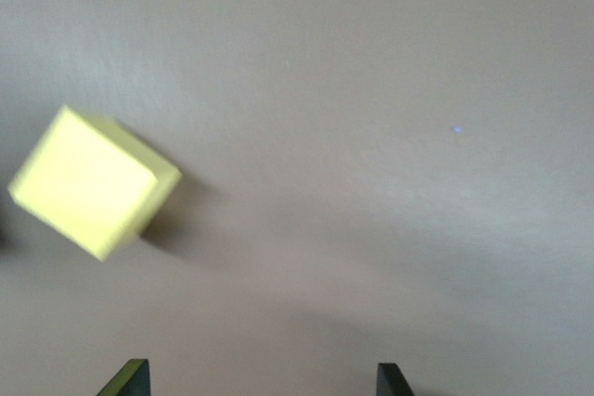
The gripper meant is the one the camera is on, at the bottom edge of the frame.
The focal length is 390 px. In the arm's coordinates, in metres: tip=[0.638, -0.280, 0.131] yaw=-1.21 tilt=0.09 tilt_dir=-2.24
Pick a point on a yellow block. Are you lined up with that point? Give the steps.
Yellow block: at (91, 180)
Where the gripper would land: (266, 288)
Gap right in the picture ≈ -0.096 m
Gap up in the picture ≈ 0.086 m
Picture right, in the arm's axes = (cos(yaw), sin(yaw)) = (cos(-1.21), sin(-1.21)) = (0.353, -0.936)
Picture up, in the arm's axes = (-sin(yaw), cos(yaw)) = (0.936, 0.353)
Move = gap right * picture right + gap up * picture up = -0.096 * (0.353, -0.936) + 0.086 * (0.936, 0.353) = (0.047, 0.120) m
Target = tip + move = (0.638, -0.280) + (0.047, 0.120) = (0.685, -0.160) m
Distance to move = sqrt(0.047^2 + 0.120^2) = 0.129 m
Lined up (within 0.02 m)? 0.129 >= 0.02, so no
